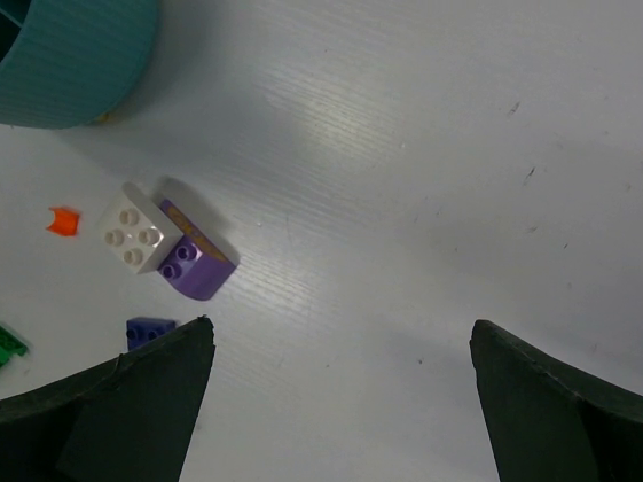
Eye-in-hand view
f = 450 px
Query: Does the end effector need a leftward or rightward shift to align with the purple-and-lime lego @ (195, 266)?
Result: left
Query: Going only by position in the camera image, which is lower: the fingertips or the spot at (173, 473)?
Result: the spot at (173, 473)
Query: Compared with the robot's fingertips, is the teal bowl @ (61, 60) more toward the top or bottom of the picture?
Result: top
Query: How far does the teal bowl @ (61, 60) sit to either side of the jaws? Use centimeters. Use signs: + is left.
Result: 13.7
